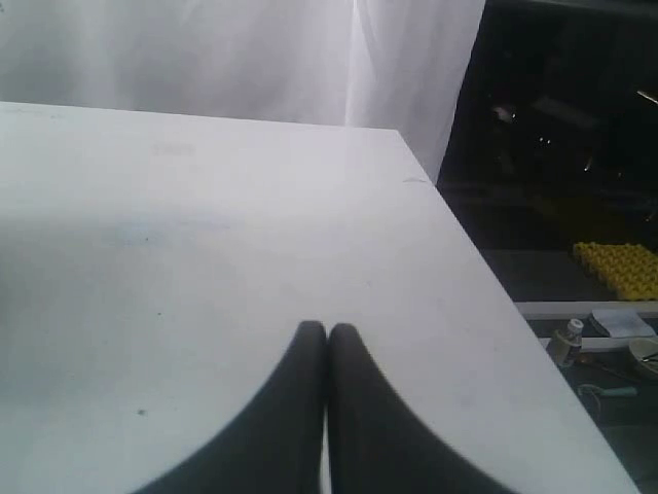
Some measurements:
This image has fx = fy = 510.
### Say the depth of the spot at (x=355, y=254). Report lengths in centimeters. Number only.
46.9

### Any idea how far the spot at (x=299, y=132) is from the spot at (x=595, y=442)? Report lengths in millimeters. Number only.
491

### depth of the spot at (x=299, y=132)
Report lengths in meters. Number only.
0.686

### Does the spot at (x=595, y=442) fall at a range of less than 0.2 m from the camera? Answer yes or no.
no

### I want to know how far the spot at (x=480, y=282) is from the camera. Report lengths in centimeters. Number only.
46.0

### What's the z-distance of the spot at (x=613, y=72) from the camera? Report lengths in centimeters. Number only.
202.3

